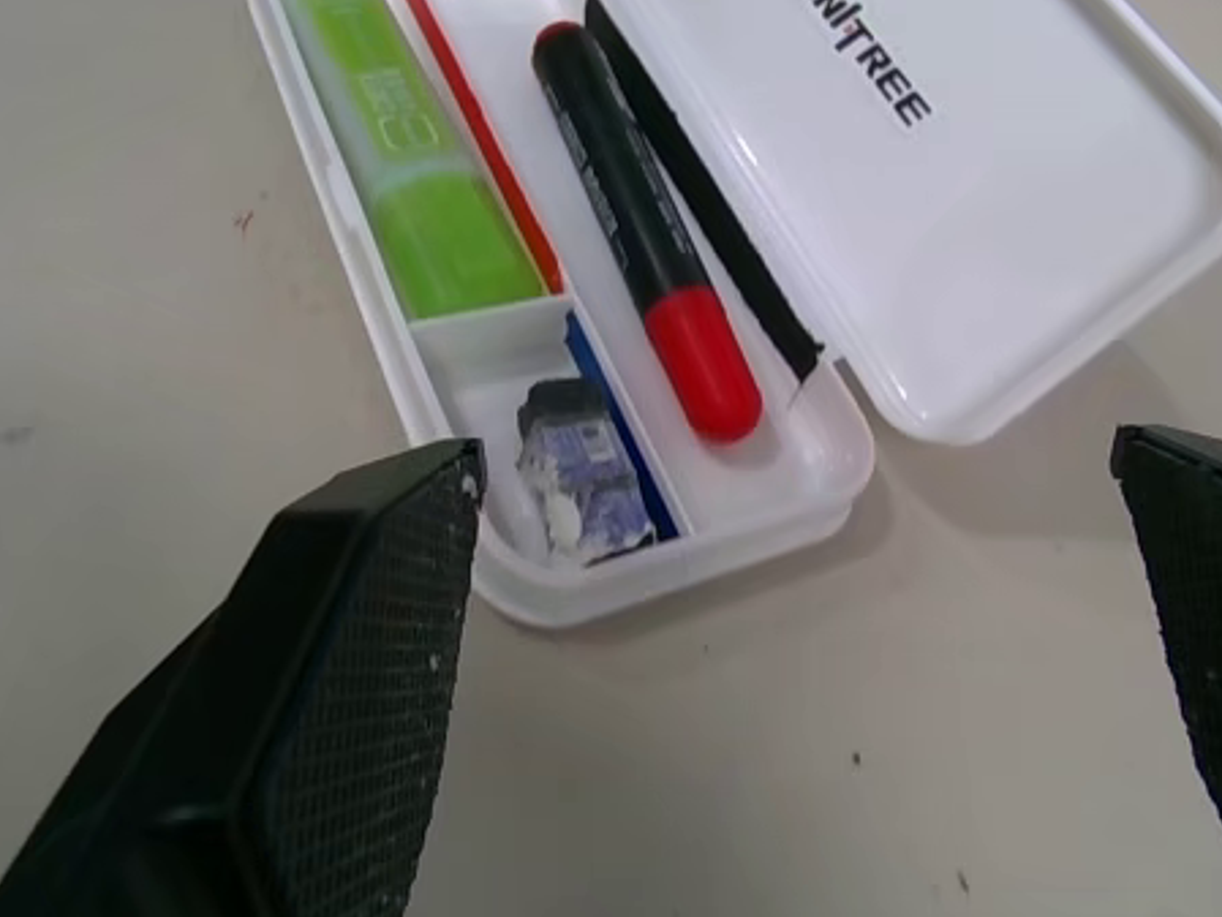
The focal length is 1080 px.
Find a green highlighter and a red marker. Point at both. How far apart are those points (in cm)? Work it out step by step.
Green highlighter: at (450, 246), depth ≈ 23.0 cm
Red marker: at (681, 308), depth ≈ 24.3 cm
Gap in the image plane ≈ 5.1 cm
Depth gap = 24.3 − 23.0 = 1.3 cm
Straight-line distance = √(gap in the image plane² + depth gap²) = √(5.1² + 1.3²) = 5.3 cm
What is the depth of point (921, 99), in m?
0.237
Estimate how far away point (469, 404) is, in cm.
23.2
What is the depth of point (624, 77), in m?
0.288
